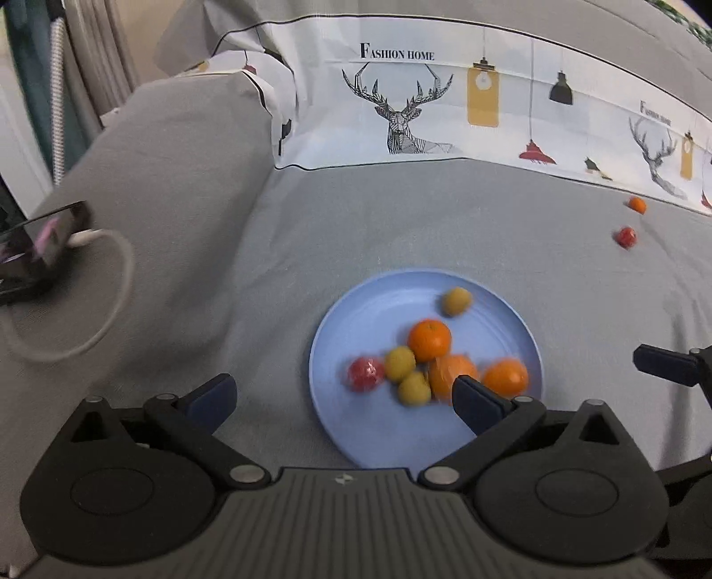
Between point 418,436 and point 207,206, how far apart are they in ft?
0.811

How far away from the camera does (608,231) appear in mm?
378

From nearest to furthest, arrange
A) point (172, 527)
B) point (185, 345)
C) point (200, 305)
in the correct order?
point (172, 527)
point (185, 345)
point (200, 305)

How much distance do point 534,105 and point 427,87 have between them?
0.209m

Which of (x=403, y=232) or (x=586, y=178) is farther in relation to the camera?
(x=586, y=178)

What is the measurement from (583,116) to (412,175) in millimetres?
412

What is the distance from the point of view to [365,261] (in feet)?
1.163

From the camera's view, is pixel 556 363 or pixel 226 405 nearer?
pixel 226 405

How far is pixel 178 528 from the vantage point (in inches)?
1.60

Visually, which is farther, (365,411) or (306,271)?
(306,271)

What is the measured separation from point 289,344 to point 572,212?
1.448 feet

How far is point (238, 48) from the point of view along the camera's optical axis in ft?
1.430

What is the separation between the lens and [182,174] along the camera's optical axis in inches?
9.16

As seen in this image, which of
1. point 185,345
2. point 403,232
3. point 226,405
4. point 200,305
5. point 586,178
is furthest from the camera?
point 586,178

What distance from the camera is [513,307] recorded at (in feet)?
1.024

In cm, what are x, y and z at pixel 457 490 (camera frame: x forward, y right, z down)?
(5.6, 2.2, 3.9)

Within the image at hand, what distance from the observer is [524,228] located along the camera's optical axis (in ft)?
1.259

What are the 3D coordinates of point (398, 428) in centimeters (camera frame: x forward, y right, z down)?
(24.2, 4.0, 10.2)

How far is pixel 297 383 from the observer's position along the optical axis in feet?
0.873

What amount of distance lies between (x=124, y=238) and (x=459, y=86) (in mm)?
559

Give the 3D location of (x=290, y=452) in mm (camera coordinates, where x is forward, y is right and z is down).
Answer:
(233, -44, 119)

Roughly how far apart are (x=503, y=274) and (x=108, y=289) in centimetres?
36.1

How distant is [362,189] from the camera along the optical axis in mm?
436
